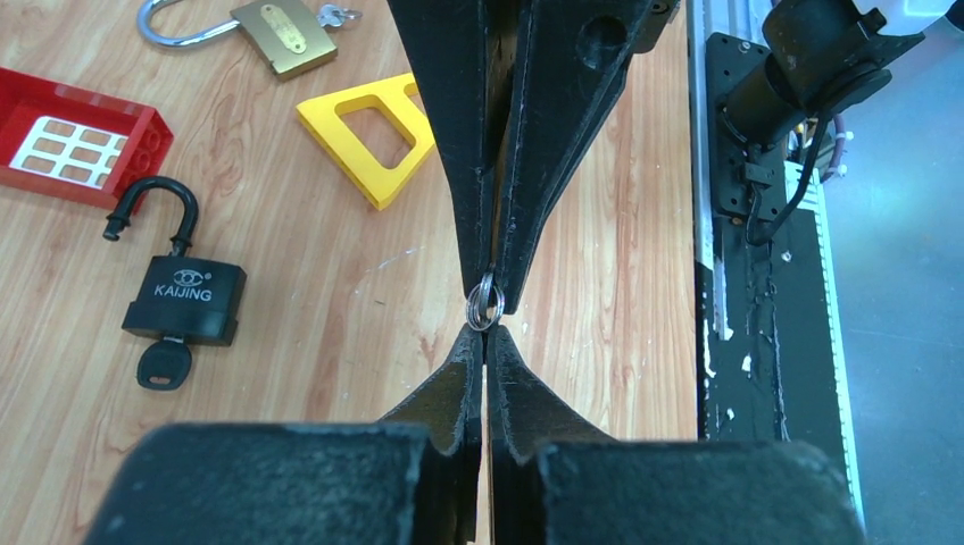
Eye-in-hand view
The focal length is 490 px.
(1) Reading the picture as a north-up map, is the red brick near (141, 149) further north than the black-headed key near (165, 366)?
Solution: yes
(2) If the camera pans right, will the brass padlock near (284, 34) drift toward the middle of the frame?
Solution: no
